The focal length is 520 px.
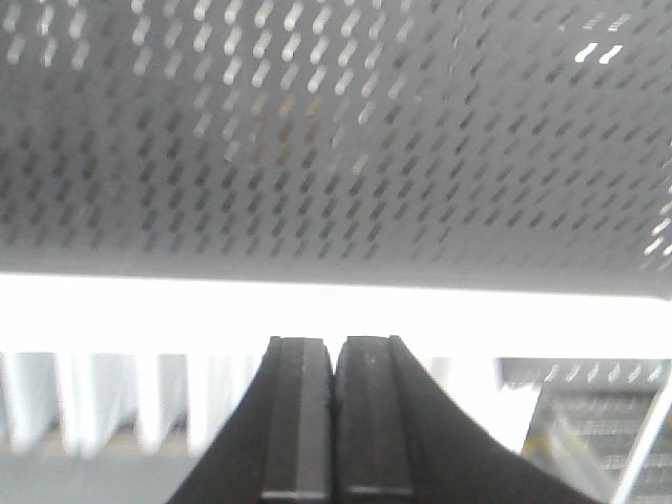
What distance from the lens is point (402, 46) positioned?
0.995 feet

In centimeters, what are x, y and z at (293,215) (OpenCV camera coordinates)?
(-2.8, -1.3, 34.5)

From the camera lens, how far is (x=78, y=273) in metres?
0.340

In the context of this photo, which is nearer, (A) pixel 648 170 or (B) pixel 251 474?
(B) pixel 251 474

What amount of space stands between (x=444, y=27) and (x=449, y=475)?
28.3 cm

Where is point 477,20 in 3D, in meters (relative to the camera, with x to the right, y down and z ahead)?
(0.081, -0.124, 0.301)

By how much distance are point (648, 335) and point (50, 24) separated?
43.2cm

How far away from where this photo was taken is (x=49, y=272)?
0.338 metres

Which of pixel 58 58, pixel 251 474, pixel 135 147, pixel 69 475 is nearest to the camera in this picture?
pixel 251 474

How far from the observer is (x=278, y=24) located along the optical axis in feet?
0.960

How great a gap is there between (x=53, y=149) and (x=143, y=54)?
0.080 metres

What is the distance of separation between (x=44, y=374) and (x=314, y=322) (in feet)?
3.103

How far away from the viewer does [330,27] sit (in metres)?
0.296

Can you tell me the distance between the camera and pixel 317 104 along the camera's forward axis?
1.029 ft

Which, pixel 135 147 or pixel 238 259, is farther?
pixel 238 259

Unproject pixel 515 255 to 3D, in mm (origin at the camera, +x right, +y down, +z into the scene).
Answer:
(129, 15, 376)

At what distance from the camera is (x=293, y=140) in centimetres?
32.2

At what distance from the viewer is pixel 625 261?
1.285ft

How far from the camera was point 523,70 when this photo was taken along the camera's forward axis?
0.316 metres

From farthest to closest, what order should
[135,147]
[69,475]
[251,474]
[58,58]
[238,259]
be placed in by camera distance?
[69,475] > [238,259] > [135,147] > [58,58] > [251,474]

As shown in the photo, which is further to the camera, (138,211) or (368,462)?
(138,211)

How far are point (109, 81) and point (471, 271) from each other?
26.6 centimetres
